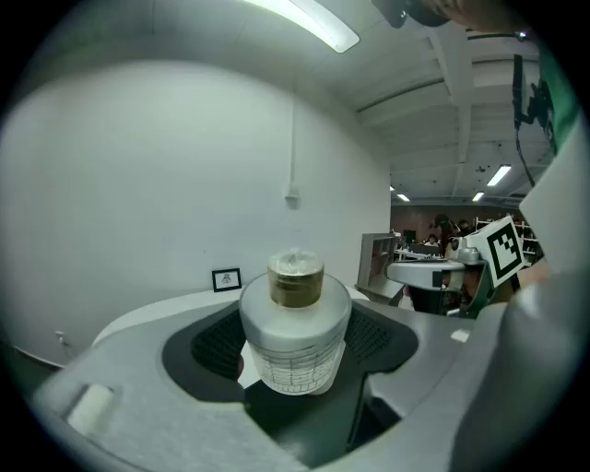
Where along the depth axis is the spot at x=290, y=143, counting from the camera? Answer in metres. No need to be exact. approx. 0.9 meters
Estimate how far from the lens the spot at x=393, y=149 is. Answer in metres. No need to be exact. approx. 2.4 meters
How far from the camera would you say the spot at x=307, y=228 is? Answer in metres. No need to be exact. approx. 1.0 meters
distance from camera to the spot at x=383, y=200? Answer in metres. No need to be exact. approx. 1.9 meters
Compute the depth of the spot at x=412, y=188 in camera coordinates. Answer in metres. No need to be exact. approx. 4.4 meters
